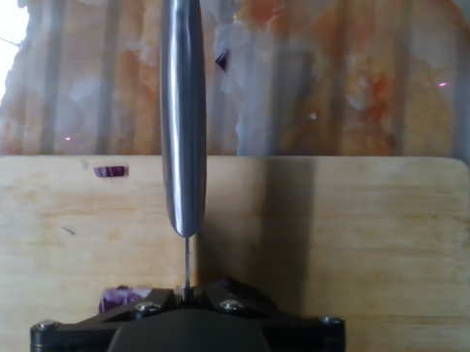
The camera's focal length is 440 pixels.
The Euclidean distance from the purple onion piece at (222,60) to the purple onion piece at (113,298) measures 7.0 inches.
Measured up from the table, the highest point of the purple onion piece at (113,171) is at 0.9 inches.
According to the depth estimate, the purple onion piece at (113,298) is 11.2 inches from the camera.
